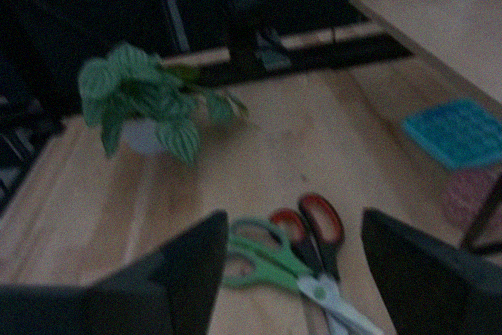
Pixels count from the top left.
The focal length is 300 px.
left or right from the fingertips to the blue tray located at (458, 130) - Right
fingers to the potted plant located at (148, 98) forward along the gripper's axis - 28.2 centimetres
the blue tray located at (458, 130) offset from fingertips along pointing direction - 27.1 centimetres
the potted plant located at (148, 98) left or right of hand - Left
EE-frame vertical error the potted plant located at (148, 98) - 0.9 centimetres up
